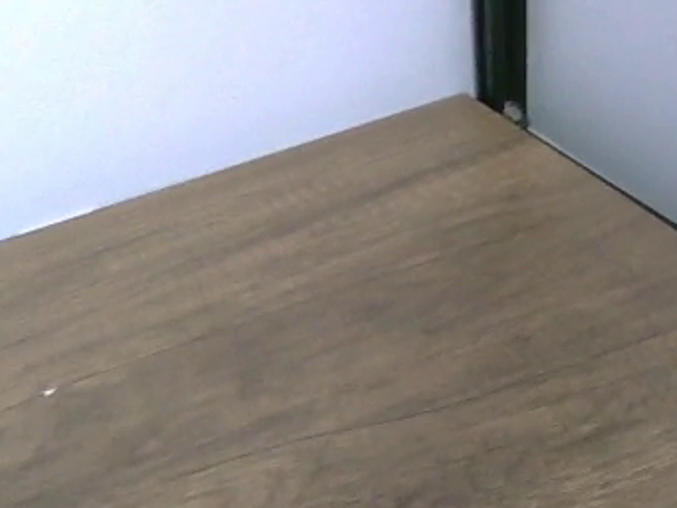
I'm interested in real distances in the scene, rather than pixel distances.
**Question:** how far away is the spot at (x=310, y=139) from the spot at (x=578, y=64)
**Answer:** roughly 18.8 cm

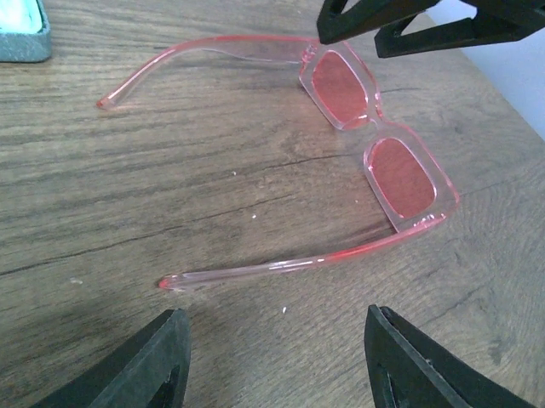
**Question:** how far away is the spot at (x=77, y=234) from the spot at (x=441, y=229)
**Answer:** roughly 21.9 cm

